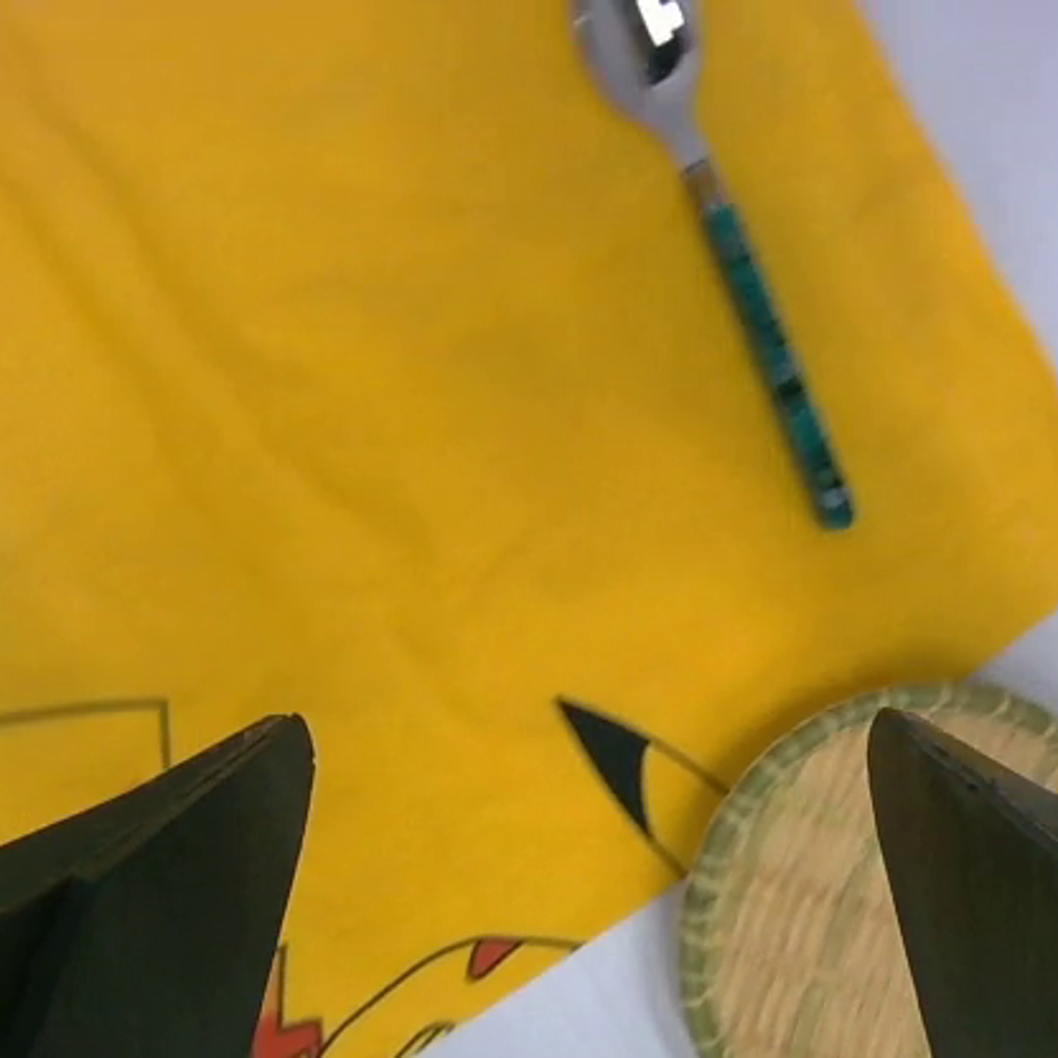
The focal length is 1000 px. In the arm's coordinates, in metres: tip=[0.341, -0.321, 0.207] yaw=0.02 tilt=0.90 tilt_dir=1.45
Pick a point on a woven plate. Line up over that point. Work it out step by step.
Woven plate: at (797, 985)
Going straight down, the gripper lands at: (497, 677)
Error right in the picture ≈ 0.105 m
Error up in the picture ≈ -0.109 m
Picture right, in the arm's axes = (cos(yaw), sin(yaw)) = (cos(0.02), sin(0.02)) = (1.000, 0.020)
Picture up, in the arm's axes = (-sin(yaw), cos(yaw)) = (-0.020, 1.000)
Move = error right · picture right + error up · picture up = 0.105 · (1.000, 0.020) + (-0.109) · (-0.020, 1.000) = (0.107, -0.107) m
Goal = tip + move = (0.341, -0.321) + (0.107, -0.107) = (0.448, -0.428) m
Length of the move = √(0.107² + (-0.107)²) = 0.151 m
Lined up already (within 0.02 m)? 0.151 ≥ 0.02, so no
